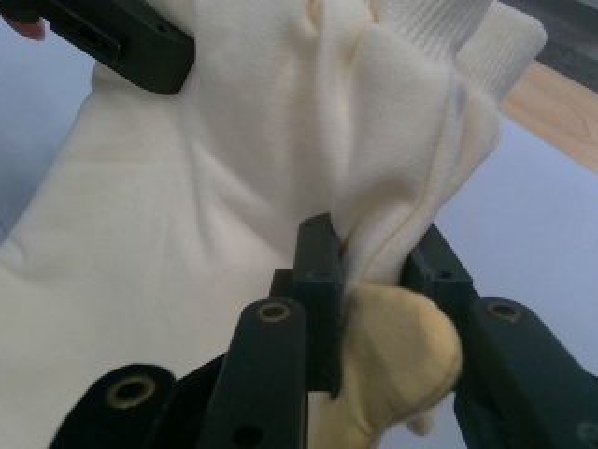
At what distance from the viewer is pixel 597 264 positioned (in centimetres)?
21.1

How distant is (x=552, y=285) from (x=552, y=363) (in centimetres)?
18.1

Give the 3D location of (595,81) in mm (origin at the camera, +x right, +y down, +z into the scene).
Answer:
(886, -428, 1149)

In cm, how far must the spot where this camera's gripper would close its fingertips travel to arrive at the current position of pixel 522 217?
16.6

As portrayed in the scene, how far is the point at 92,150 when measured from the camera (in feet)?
0.562

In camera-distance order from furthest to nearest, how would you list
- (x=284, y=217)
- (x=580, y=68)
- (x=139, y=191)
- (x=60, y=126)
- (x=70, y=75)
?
(x=580, y=68) → (x=70, y=75) → (x=60, y=126) → (x=139, y=191) → (x=284, y=217)

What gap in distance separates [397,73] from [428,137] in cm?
1.4

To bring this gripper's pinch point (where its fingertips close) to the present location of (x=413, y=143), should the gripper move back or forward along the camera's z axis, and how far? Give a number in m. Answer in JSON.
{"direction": "back", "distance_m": 0.035}

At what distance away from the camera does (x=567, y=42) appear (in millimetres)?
1247

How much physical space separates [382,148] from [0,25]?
0.429 m

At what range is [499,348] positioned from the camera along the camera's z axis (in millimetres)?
59

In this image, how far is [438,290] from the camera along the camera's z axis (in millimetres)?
71

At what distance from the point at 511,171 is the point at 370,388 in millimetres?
224

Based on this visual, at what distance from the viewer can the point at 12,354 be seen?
6.59 inches

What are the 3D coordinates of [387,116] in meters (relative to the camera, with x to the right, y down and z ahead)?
(0.018, -0.021, 0.079)

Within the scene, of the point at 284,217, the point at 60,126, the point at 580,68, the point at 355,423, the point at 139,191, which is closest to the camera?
the point at 355,423

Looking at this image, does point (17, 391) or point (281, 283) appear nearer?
point (281, 283)

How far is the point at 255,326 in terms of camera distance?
2.44 inches

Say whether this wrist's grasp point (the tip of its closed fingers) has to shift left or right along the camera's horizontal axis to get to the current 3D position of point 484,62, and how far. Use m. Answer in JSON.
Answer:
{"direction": "right", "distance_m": 0.023}

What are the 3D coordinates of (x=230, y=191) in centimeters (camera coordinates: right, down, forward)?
(-1.9, -0.9, 11.8)

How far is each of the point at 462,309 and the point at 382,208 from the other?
24 millimetres

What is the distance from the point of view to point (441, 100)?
0.247 feet

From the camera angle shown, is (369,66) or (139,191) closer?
(369,66)

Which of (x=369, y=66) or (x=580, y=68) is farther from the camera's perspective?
(x=580, y=68)

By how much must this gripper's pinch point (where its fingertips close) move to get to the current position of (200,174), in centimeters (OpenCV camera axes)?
(-4.5, -2.3, 1.1)

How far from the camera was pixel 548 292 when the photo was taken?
205 mm
